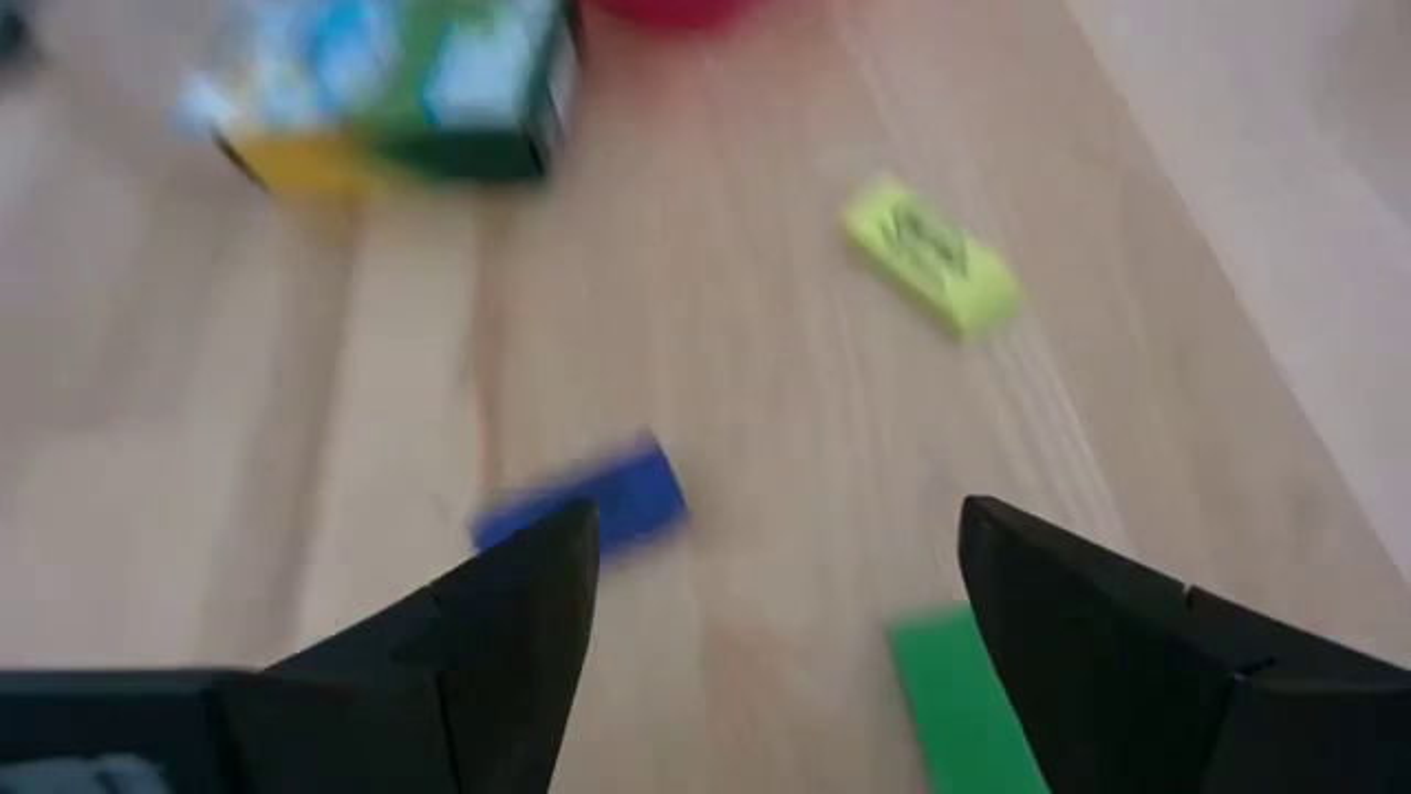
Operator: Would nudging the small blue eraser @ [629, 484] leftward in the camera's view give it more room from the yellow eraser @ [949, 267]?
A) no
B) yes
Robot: B) yes
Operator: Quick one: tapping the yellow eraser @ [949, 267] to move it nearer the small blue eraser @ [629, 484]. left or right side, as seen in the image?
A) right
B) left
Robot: A) right
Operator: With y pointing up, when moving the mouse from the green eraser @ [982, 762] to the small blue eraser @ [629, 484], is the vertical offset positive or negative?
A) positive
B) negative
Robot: A) positive
